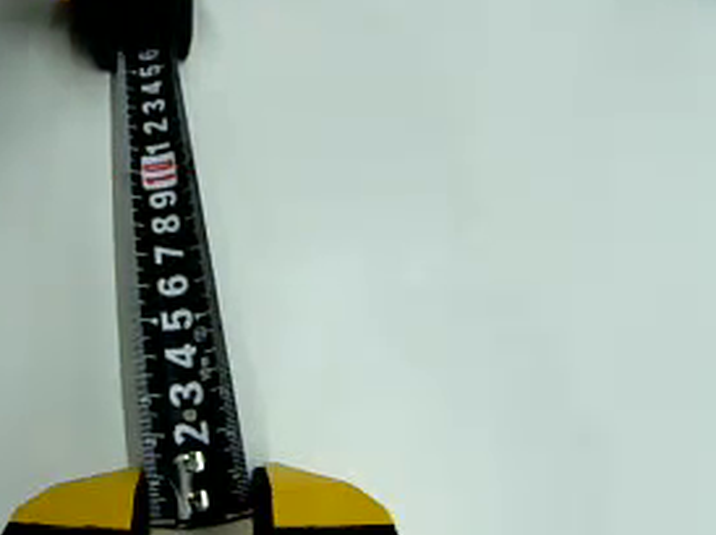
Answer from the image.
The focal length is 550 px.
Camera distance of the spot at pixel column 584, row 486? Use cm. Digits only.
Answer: 14.8
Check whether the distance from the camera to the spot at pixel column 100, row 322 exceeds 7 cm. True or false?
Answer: True
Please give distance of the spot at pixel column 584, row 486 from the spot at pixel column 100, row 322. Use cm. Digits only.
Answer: 15.0
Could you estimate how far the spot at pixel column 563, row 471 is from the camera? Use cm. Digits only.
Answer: 14.9
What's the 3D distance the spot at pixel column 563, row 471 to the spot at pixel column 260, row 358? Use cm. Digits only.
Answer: 9.6
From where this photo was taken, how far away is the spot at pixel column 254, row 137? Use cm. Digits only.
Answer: 18.6
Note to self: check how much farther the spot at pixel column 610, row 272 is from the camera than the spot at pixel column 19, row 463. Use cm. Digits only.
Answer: 6.9
